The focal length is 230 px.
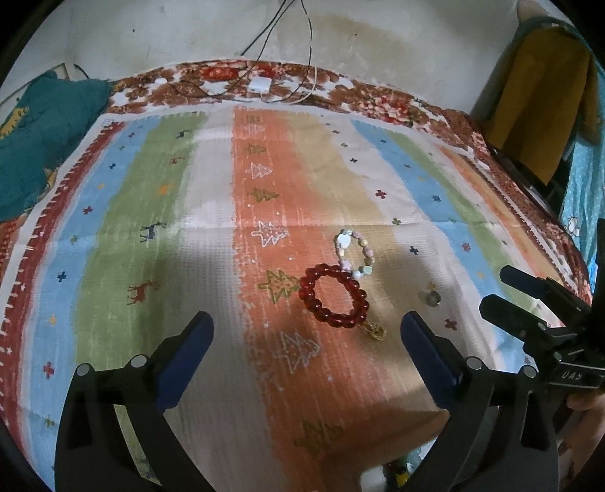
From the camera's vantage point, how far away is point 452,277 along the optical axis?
287 millimetres

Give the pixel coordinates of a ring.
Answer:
(432, 298)

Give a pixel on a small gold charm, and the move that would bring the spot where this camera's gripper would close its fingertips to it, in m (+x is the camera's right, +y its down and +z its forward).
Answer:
(376, 332), offset (0.070, 0.048, 0.086)

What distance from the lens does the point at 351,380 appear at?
0.180m

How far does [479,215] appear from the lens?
17.23 inches

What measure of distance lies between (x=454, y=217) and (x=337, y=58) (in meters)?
0.786

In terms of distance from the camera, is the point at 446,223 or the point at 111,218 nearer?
the point at 111,218

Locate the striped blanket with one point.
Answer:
(212, 265)

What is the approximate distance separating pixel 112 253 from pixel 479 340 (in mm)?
462

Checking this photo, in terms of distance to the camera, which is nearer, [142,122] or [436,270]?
[436,270]

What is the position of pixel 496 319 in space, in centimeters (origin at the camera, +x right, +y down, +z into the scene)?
(12.2, 4.5, 10.7)

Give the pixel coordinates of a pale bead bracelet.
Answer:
(354, 253)

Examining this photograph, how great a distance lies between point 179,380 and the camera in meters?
0.068

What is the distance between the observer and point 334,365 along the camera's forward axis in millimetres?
187

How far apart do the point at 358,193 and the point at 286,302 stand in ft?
0.736

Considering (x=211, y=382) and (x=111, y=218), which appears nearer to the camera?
(x=211, y=382)

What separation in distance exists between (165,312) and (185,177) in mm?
207

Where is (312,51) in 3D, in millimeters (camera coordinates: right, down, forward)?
(23, -769, 656)

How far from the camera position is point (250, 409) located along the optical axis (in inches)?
5.78

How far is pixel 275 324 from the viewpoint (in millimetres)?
201

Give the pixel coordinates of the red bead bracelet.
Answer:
[333, 297]

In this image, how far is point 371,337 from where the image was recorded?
213 millimetres
